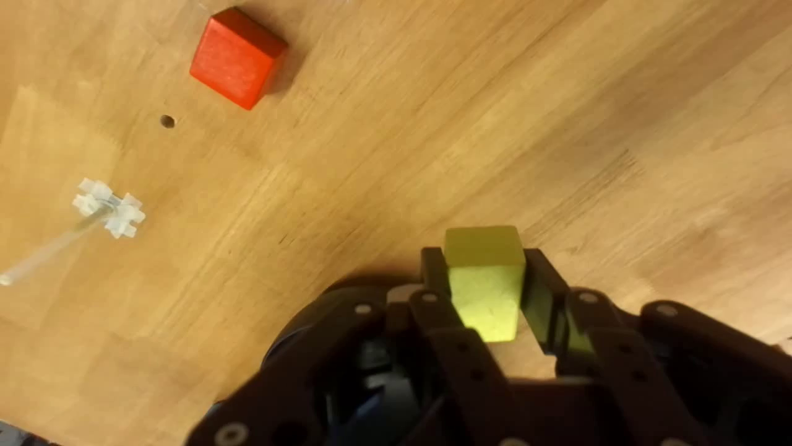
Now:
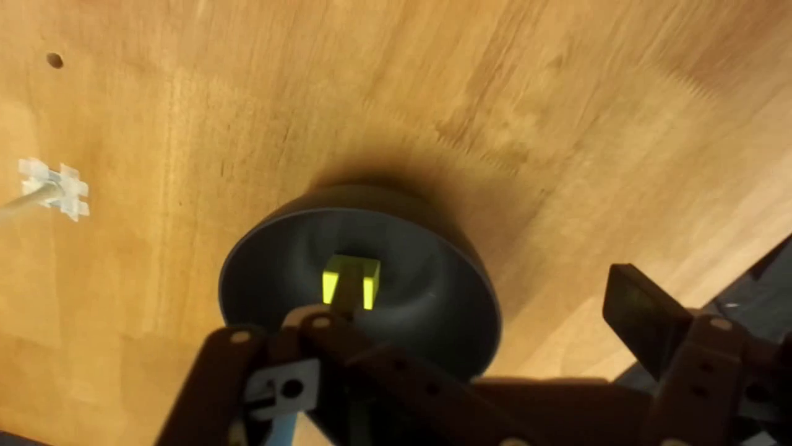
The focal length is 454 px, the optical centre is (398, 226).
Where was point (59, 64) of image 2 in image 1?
[170, 126]
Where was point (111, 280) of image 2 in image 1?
[126, 289]
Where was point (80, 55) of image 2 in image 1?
[195, 126]
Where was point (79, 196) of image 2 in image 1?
[131, 221]
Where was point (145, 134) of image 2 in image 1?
[224, 196]
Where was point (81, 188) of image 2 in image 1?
[137, 216]
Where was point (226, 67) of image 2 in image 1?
[324, 176]
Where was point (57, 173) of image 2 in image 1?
[118, 199]
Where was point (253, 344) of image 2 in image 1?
on the gripper
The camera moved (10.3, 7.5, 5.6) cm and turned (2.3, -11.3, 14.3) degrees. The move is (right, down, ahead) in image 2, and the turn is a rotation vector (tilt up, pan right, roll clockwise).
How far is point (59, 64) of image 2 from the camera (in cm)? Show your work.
Match in image 1: (170, 126)
Lens distortion: small
With the camera's turn undone = (170, 126) rotated by (-2.3, 11.3, -14.3) degrees = (260, 196)
Disparity in x = 260 - 59 = 201 px
Pixels from centre = 260 - 398 = -138 px
Depth = (focal length * move right - pixels from centre * move ahead) / disparity = (454 * 10.3 - (-138) * 5.6) / 201 = (4676.2 - (-772.8)) / 201 = 5449 / 201 = 27.1 cm
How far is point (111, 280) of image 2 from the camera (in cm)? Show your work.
Match in image 1: (126, 289)
Lens distortion: small
With the camera's turn undone = (126, 289) rotated by (-2.3, 11.3, -14.3) degrees = (257, 351)
Disparity in x = 257 - 111 = 146 px
Pixels from centre = 257 - 398 = -141 px
Depth = (focal length * move right - pixels from centre * move ahead) / disparity = (454 * 10.3 - (-141) * 5.6) / 146 = (4676.2 - (-789.6)) / 146 = 5465.8 / 146 = 37.4 cm
